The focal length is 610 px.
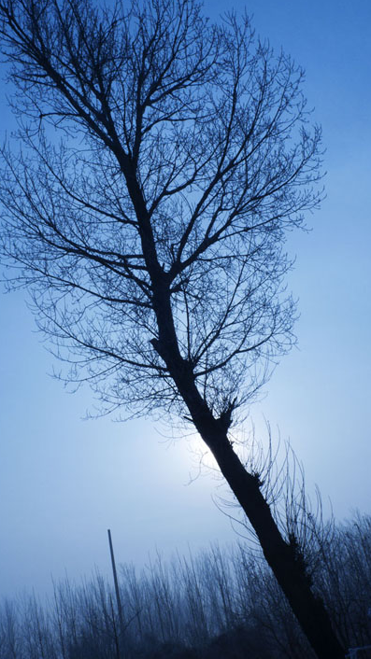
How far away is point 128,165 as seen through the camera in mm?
7372

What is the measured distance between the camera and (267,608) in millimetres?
12180

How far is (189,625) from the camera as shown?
2903 centimetres

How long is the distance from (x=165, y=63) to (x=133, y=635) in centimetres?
2941

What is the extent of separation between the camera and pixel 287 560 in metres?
5.88

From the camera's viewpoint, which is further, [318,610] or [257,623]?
[257,623]

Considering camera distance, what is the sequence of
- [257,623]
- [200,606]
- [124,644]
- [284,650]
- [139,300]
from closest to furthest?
1. [139,300]
2. [284,650]
3. [257,623]
4. [124,644]
5. [200,606]

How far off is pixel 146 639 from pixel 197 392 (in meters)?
22.5

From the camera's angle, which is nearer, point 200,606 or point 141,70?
point 141,70

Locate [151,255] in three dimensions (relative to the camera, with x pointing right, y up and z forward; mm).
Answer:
(-392, 862, 7026)

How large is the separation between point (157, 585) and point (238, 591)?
57.9 feet

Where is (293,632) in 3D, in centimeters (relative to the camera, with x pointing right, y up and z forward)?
(185, -521, 1079)

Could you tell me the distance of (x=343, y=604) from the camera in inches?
390

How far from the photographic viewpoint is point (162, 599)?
3491 centimetres

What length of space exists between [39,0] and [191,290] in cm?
418

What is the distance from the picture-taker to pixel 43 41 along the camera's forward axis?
749 centimetres

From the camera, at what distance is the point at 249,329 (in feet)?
22.3

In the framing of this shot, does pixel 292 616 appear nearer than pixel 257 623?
Yes

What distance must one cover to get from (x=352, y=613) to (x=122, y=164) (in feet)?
26.4

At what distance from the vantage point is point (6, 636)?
43.1 meters

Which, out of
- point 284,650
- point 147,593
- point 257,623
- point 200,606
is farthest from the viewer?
point 147,593

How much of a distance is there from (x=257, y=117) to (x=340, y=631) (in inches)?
269

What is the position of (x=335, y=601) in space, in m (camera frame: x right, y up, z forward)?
(2.40, -4.36, 10.08)
